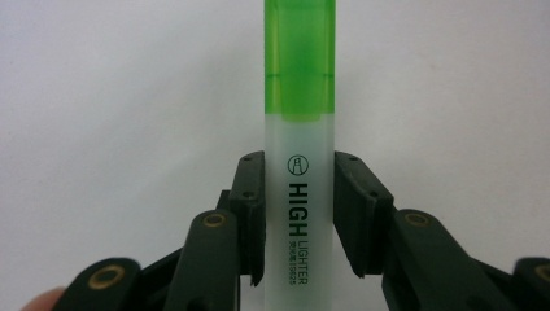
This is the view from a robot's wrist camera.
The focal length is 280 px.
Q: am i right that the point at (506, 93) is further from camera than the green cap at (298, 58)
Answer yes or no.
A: Yes.
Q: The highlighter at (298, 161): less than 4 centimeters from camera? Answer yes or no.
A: No.
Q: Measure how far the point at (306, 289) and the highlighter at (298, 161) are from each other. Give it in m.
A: 0.042
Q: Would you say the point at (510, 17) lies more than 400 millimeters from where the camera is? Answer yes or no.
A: No.
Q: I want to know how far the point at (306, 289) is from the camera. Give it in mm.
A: 90
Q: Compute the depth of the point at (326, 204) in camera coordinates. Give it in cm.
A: 8.9
